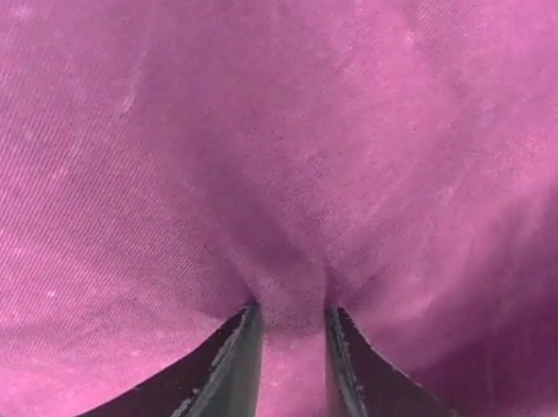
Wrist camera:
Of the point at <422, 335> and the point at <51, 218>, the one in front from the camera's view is the point at <51, 218>.
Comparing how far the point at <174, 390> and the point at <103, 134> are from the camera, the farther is the point at <103, 134>.
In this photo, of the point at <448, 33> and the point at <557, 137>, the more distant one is the point at <557, 137>.
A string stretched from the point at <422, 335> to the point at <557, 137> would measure 6.7 cm.
